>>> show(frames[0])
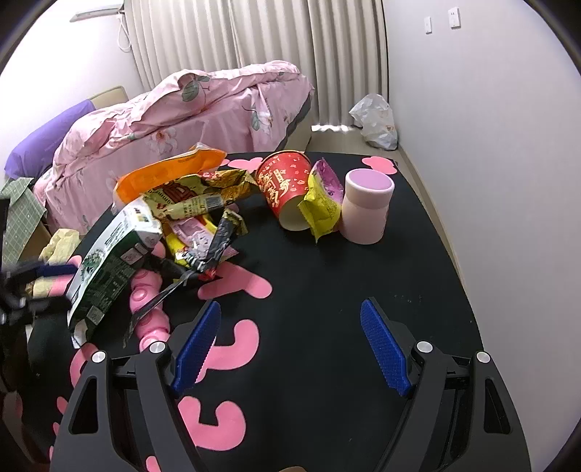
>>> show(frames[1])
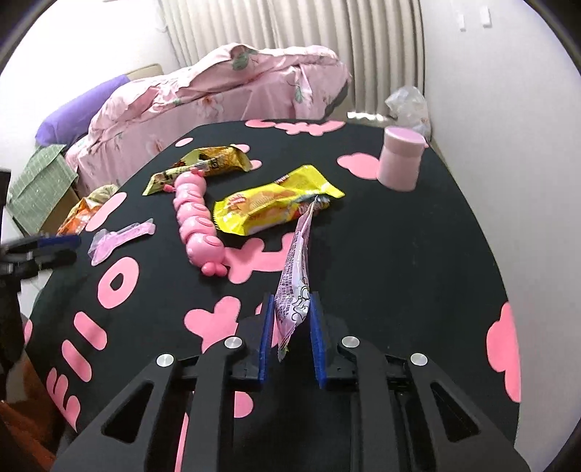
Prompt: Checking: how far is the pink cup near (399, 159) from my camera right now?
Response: 0.216 m.

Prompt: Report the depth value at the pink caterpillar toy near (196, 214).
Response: 0.187 m.

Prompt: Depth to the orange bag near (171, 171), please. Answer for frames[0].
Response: 0.219 m.

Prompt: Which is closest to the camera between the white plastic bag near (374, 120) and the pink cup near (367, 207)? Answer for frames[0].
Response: The pink cup.

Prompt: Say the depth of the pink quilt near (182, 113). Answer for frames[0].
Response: 0.410 m.

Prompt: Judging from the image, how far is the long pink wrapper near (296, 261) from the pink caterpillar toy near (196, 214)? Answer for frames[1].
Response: 0.110 m.

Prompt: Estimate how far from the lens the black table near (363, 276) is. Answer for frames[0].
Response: 0.201 m.

